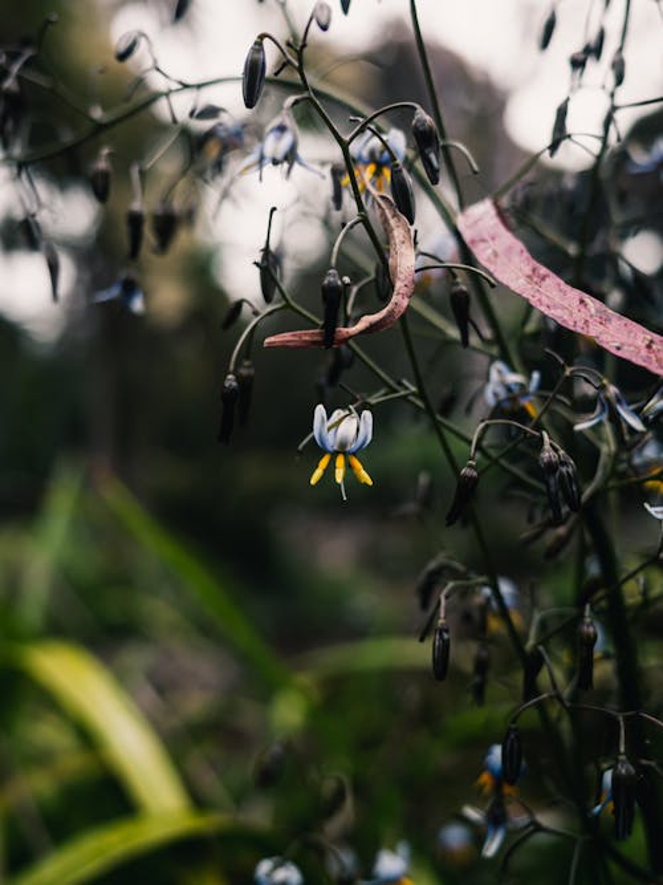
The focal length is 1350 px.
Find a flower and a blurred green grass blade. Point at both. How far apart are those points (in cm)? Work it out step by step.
Flower: pixel (341, 442), depth ≈ 21.5 cm
Blurred green grass blade: pixel (195, 581), depth ≈ 45.2 cm
Gap across the image ≈ 6.6 cm
Depth gap = 45.2 − 21.5 = 23.7 cm
Straight-line distance = √(gap across the image² + depth gap²) = √(6.6² + 23.7²) = 24.6 cm
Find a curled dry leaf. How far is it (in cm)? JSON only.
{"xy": [398, 280], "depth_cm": 20.1}
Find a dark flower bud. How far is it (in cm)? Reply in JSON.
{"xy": [552, 479], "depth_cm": 20.1}
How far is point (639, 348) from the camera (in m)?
0.21
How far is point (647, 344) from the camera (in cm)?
21.2
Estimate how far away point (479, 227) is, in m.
0.23
